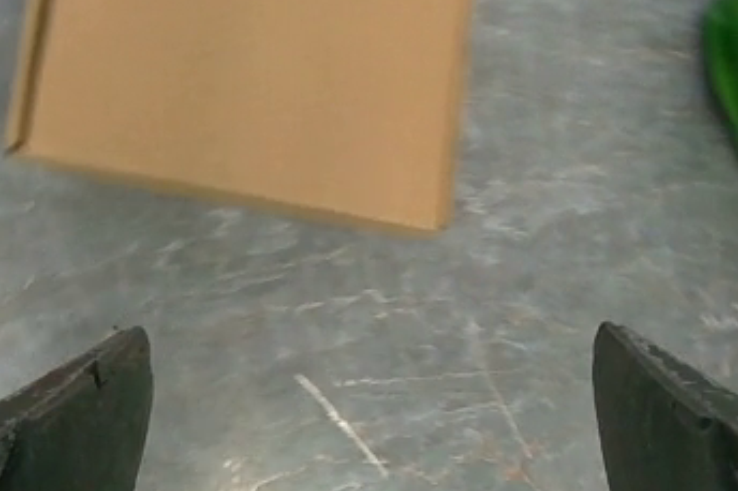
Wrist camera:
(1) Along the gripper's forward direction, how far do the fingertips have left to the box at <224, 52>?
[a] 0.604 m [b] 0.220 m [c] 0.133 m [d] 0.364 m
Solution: b
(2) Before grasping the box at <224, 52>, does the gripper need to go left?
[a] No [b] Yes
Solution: b
